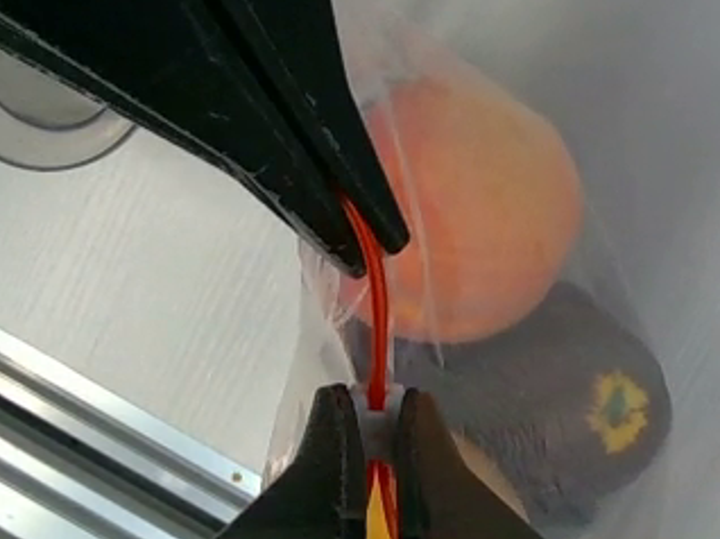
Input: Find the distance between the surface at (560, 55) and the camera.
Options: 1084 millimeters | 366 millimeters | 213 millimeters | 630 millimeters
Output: 366 millimeters
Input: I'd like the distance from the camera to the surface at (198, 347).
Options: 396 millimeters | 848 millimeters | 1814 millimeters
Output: 396 millimeters
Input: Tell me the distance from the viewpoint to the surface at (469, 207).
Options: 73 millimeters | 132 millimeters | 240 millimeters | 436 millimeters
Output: 240 millimeters
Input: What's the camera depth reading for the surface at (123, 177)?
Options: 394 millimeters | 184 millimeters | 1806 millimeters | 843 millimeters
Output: 394 millimeters
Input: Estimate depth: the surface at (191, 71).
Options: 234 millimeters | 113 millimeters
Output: 113 millimeters
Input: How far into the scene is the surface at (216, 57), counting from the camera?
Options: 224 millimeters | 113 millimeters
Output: 113 millimeters
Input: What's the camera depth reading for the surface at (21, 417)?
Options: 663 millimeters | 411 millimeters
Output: 411 millimeters
